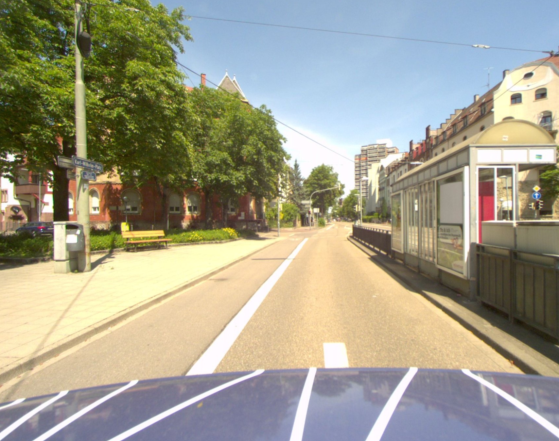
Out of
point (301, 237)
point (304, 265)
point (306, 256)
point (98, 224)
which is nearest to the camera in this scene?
point (304, 265)

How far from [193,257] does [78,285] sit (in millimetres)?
5128

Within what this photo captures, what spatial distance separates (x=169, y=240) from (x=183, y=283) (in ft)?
27.6

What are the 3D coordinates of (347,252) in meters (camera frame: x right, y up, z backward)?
(3.32, -1.53, -14.05)

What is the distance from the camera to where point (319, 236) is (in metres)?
26.9

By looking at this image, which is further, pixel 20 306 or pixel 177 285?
pixel 177 285

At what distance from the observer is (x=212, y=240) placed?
694 inches

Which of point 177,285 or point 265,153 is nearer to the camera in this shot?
point 177,285

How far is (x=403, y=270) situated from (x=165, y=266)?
7.70 meters

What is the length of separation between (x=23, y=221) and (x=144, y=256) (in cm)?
4468

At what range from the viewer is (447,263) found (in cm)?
513

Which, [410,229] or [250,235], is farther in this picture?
[250,235]

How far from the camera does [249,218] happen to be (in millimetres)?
39980

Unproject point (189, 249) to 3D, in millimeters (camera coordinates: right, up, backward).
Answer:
(-4285, -1419, -15244)

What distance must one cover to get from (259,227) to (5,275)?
2815 centimetres

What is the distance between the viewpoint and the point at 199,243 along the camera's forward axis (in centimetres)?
1682

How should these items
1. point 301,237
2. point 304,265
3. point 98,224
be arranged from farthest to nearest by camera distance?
point 98,224
point 301,237
point 304,265

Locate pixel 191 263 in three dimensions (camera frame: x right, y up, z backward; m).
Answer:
(-3.06, -1.54, -11.10)

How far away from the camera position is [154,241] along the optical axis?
47.9 feet

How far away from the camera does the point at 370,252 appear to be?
506 inches

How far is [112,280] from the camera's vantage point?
8.20 meters

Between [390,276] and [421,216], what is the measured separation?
6.24 ft

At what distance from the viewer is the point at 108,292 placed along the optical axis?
7.01 meters
